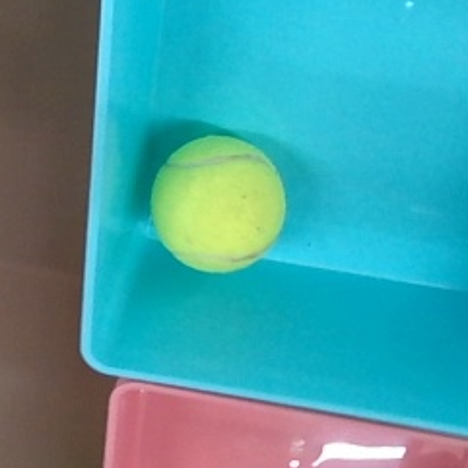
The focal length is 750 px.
Prompt: Determine the distance from the ball near x=218, y=202 to the blue bin near x=103, y=111. In cm, please. Leave out the unit.
Response: 8.5

Prompt: Please check if the ball's width goes beyond 2.6 cm. (yes/no)
Response: Yes.

Prompt: Could you check which is nearer to the camera, the blue bin or the ball?
Response: blue bin

